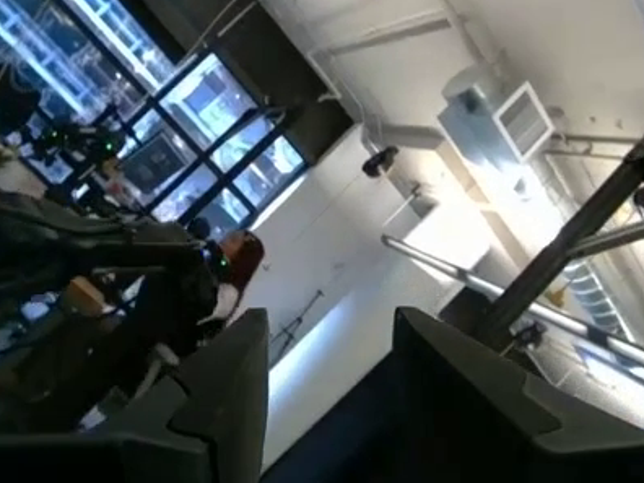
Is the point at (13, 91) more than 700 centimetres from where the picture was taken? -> no
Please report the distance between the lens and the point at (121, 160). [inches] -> 125.0 inches
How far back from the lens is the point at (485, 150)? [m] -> 3.444 metres
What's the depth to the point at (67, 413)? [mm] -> 586 millimetres
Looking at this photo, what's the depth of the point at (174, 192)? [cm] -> 332.2 centimetres
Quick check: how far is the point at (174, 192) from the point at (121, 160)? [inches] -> 15.1 inches
